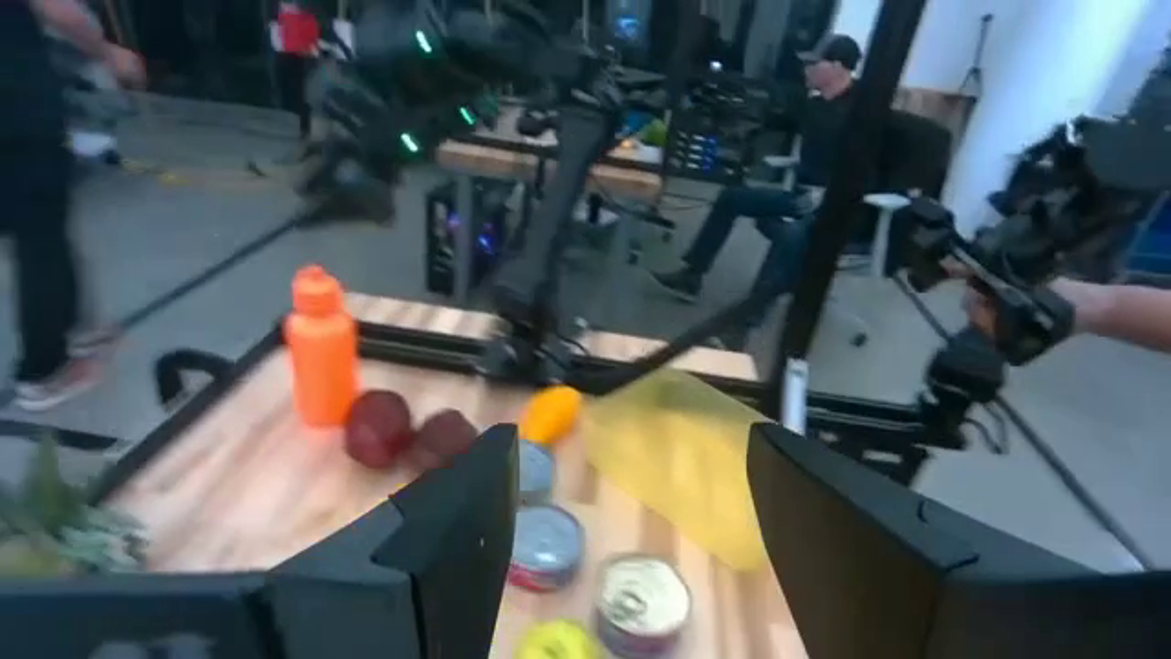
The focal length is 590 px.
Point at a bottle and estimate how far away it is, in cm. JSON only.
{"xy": [322, 372], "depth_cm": 70.0}
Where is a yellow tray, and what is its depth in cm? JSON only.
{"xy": [681, 458], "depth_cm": 76.5}
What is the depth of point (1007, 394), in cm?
266.9
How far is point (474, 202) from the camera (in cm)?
218.9
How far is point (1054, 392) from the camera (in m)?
2.733
